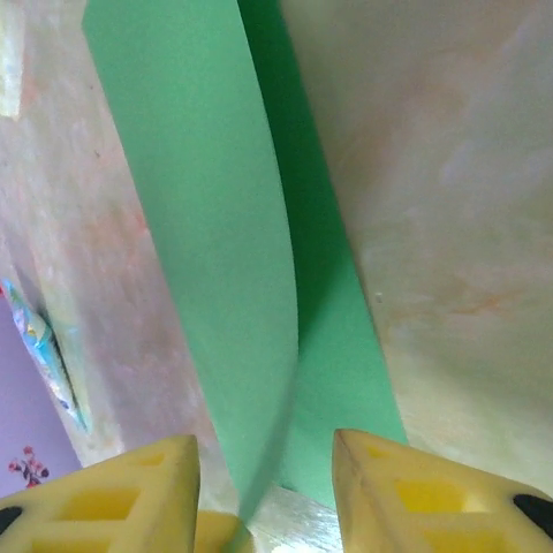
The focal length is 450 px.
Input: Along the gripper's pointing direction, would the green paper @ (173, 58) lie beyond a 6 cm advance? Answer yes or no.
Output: yes
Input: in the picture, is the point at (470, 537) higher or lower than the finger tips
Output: lower
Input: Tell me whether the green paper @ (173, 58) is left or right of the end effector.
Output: left
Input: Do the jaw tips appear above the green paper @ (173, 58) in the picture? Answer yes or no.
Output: no
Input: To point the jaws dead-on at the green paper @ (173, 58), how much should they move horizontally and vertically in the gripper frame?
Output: left 2.7 cm / up 7.6 cm
